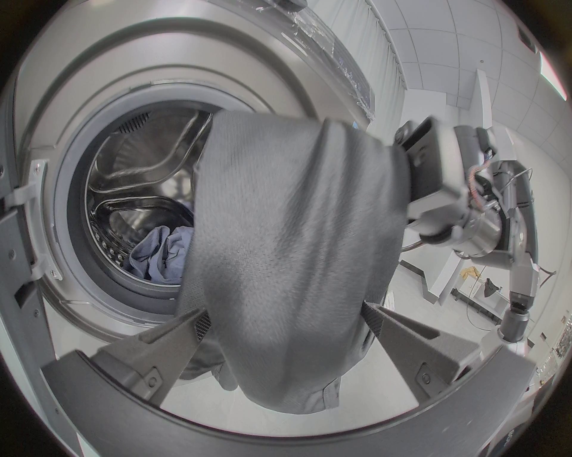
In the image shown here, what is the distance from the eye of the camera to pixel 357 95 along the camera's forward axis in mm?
214

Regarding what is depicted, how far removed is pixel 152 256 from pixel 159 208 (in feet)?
0.513

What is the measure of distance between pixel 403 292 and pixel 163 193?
185.8 centimetres

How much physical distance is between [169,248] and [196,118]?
341 mm

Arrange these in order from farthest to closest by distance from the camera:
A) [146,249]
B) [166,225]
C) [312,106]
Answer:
[166,225] > [146,249] > [312,106]

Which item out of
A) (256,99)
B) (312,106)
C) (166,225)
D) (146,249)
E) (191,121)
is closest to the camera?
(256,99)

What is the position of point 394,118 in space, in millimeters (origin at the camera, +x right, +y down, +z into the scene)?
(1566, -1579, 1642)

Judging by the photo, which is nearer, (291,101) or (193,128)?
(291,101)

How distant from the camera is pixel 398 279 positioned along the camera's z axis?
1467 millimetres

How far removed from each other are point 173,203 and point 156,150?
14.7 cm

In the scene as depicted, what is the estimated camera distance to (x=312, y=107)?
7.31 inches

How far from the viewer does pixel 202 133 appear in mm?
339

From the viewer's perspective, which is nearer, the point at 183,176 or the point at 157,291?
the point at 157,291

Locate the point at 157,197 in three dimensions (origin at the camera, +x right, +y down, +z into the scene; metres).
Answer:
(-0.333, -0.078, 0.327)

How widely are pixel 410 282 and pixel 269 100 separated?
84.49 inches

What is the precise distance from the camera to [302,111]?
18.5 cm

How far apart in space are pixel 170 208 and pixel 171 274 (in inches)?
7.64

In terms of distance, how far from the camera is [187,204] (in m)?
0.389

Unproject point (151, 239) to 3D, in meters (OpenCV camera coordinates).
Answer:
(-0.278, 0.024, 0.258)

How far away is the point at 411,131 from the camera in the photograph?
9.3cm

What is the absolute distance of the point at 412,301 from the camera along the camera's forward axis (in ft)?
3.593

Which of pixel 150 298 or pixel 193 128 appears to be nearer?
pixel 150 298

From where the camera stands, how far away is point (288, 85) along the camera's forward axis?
15.5 cm
